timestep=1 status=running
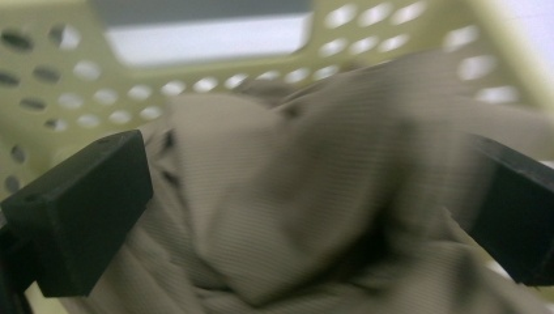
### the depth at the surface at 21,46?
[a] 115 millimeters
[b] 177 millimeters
[a]

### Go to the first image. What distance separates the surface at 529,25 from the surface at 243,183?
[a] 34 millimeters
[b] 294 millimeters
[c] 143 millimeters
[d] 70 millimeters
[b]

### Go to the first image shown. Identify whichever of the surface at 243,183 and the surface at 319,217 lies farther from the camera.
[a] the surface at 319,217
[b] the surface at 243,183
[b]

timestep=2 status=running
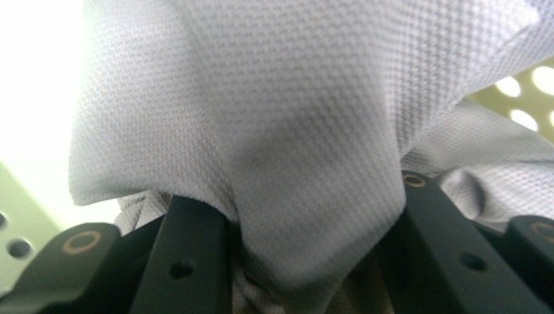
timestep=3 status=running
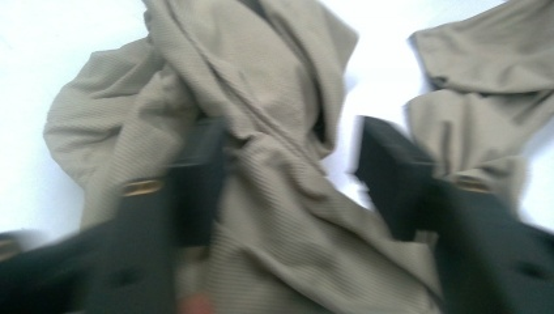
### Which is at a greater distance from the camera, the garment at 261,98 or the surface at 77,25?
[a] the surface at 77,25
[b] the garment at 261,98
[a]

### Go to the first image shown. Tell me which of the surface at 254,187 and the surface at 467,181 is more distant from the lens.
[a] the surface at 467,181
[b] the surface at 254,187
[b]

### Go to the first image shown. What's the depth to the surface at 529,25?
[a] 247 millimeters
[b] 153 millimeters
[a]

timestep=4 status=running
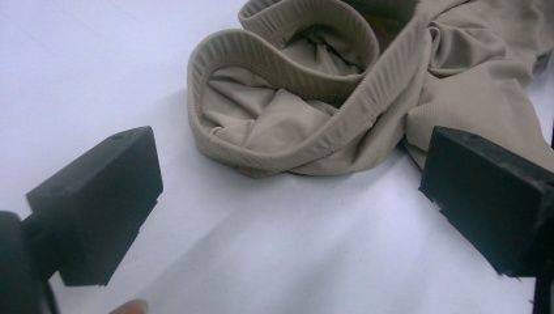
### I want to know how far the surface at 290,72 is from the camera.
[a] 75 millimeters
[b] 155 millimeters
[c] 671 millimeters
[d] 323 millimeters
[b]

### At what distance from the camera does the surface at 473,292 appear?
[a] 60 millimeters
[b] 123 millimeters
[b]

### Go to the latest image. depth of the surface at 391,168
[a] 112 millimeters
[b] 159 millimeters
[b]

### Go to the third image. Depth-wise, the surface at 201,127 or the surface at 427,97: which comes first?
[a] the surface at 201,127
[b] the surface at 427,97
[a]

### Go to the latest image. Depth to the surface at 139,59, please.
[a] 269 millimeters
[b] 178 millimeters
[b]

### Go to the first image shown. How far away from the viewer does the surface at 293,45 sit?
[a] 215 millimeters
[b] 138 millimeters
[a]

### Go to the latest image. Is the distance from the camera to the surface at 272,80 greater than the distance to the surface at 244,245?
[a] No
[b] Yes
[b]

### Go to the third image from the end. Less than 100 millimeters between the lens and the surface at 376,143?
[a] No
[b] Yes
[b]

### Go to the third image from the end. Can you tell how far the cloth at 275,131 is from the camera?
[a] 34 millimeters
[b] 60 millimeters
[b]

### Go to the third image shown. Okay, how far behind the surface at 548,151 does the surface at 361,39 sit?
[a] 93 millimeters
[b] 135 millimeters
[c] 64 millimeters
[c]

